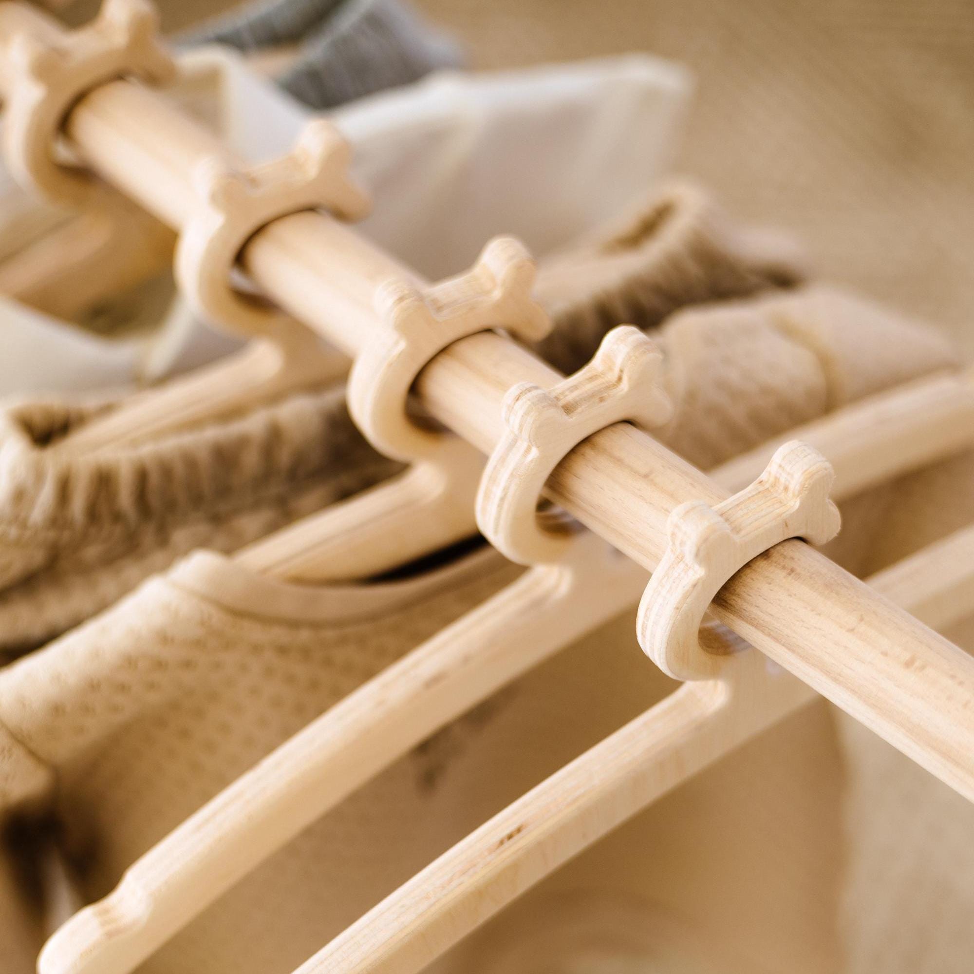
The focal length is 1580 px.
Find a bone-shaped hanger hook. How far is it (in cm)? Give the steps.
Pixel: (728, 551)
Opposite edges: (643, 649), (818, 452)
Span in the image = sqrt((818 - 643)**2 + (649 - 452)**2) = 264 px
Actual span ~ 6.6 cm
Distance from the camera = focal length * actual span / span in the image = 1580 * 6.6 / 264 = 39.5 cm
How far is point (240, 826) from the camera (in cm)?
43.2
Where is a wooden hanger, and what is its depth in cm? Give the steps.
Pixel: (399, 435)
Opposite edges: (335, 579), (507, 237)
Span in the image = sqrt((507 - 335)**2 + (579 - 237)**2) = 383 px
Actual span ~ 11.6 cm
Distance from the camera = focal length * actual span / span in the image = 1580 * 11.6 / 383 = 47.9 cm
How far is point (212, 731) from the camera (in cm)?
51.0
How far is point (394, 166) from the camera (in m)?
0.64
